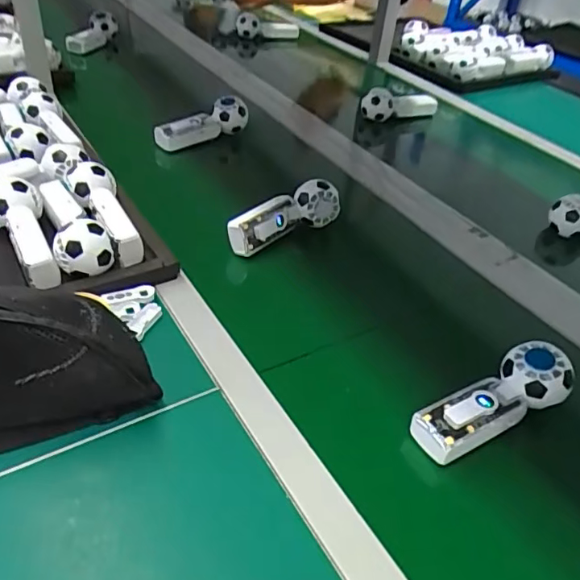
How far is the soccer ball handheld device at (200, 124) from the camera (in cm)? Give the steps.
Opposite edges: (157, 146), (246, 106)
Physical span ≈ 16.4 cm
Apparent span = √((246 - 157)² + (146 - 106)²) = 98 px
Focal length ≈ 540 px
Depth = focal length · physical span / apparent span = 540 · 16.4 / 98 = 90.4 cm
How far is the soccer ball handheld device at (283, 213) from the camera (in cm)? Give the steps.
Opposite edges: (230, 245), (339, 193)
Physical span ≈ 15.7 cm
Apparent span = √((339 - 230)² + (245 - 193)²) = 121 px
Depth = focal length · physical span / apparent span = 540 · 15.7 / 121 = 70.1 cm
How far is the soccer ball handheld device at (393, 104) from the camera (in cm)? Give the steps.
Opposite edges: (360, 100), (436, 112)
Physical span ≈ 16.0 cm
Apparent span = √((436 - 360)² + (112 - 100)²) = 77 px
Depth = focal length · physical span / apparent span = 540 · 16.0 / 77 = 112.2 cm
